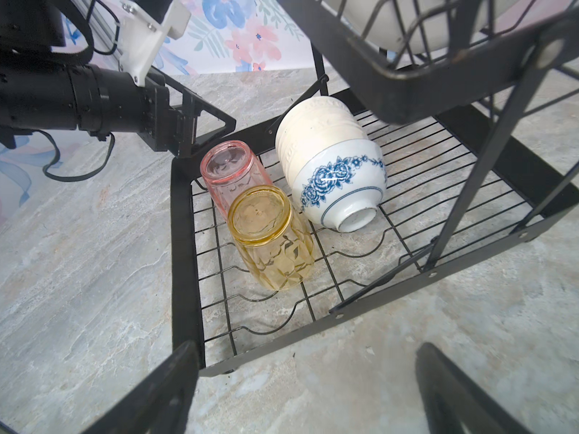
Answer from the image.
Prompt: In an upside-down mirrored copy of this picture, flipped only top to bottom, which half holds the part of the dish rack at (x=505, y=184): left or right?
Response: right

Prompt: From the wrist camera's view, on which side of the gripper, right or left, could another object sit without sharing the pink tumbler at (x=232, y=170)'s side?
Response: right

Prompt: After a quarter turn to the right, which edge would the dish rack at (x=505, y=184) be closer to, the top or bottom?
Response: bottom

